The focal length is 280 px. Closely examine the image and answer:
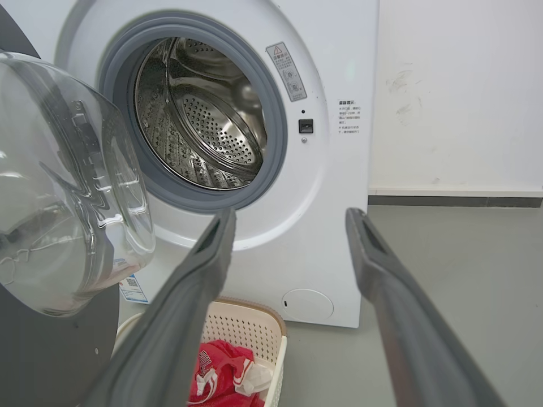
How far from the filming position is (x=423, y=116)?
0.91 m

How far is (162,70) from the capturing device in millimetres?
800

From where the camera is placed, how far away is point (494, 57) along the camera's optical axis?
0.78 m

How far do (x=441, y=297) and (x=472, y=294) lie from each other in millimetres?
82

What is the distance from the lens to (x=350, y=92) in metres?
0.38

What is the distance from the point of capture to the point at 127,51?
1.465 feet

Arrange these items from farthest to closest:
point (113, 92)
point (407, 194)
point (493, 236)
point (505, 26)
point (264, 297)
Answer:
point (407, 194)
point (493, 236)
point (505, 26)
point (264, 297)
point (113, 92)

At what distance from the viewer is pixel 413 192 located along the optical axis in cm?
102.7

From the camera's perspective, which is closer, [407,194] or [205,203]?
[205,203]

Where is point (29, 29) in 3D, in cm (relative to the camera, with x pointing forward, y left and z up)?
(44.0, 38.4, 27.7)

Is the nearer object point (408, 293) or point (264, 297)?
point (408, 293)

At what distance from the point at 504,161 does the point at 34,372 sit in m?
1.24

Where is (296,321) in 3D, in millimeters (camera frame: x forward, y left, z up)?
(658, -58, -279)

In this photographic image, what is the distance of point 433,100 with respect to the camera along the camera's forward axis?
0.88m

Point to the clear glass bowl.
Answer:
(32, 180)

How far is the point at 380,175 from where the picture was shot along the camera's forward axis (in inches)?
40.96

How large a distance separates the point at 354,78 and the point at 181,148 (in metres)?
0.63

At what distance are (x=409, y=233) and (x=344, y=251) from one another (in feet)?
1.75
